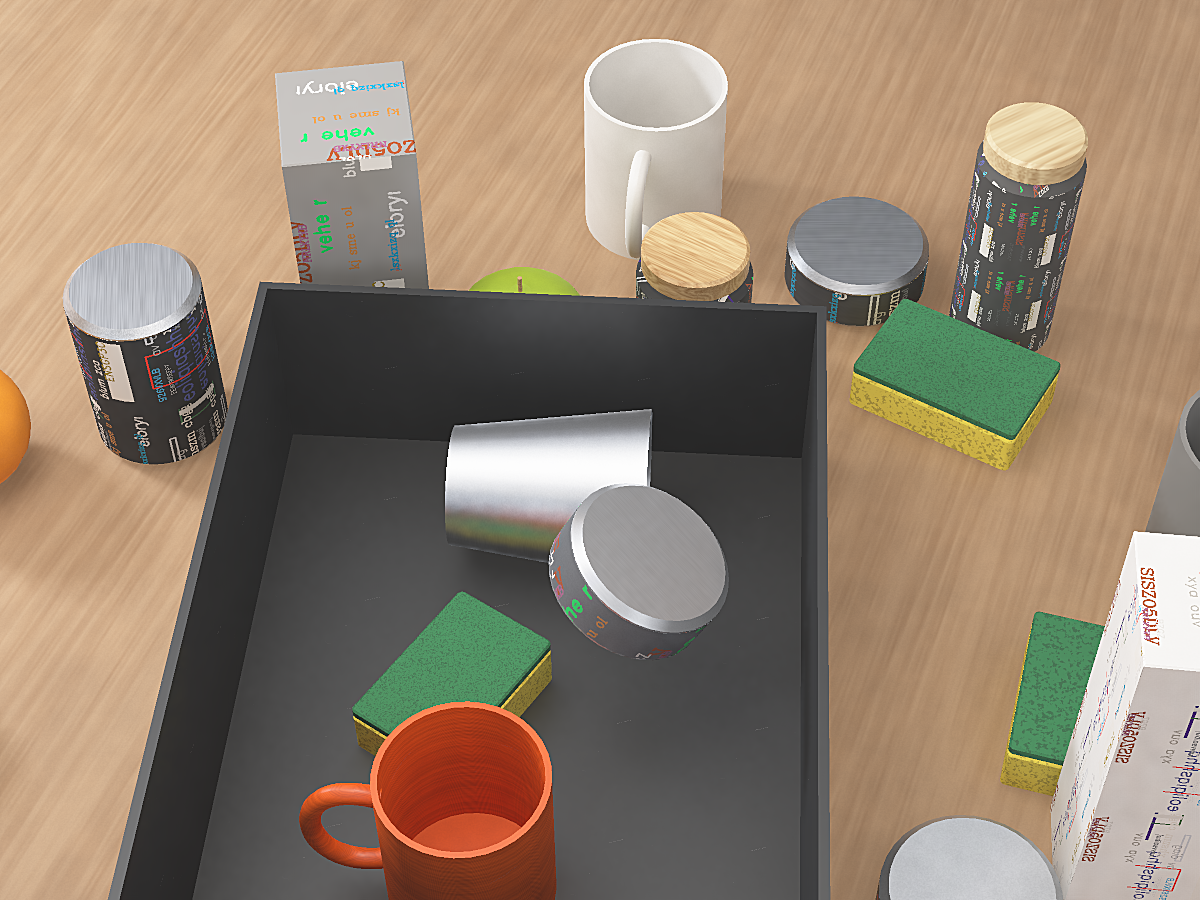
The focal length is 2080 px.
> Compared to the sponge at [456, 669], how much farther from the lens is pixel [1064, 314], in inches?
about 8.3 in
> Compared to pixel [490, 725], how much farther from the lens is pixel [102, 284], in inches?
about 6.2 in
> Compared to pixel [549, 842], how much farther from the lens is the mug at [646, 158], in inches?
about 10.4 in
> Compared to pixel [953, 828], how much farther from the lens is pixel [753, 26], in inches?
about 17.9 in
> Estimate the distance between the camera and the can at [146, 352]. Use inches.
about 43.5 in
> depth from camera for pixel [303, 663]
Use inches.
about 42.7 in
